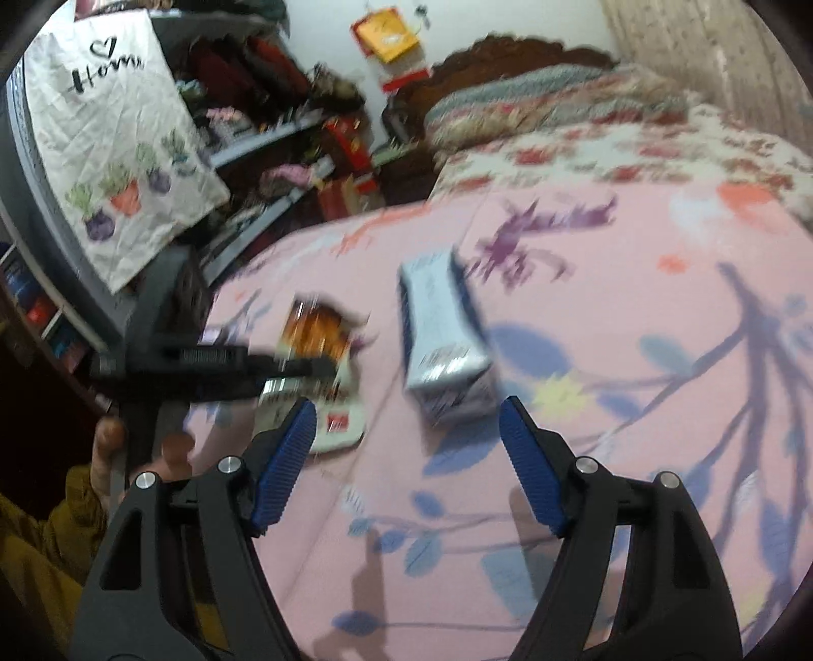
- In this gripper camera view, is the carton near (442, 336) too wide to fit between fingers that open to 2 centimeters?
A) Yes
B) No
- A) Yes
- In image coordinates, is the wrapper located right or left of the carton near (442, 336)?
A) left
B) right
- A) left
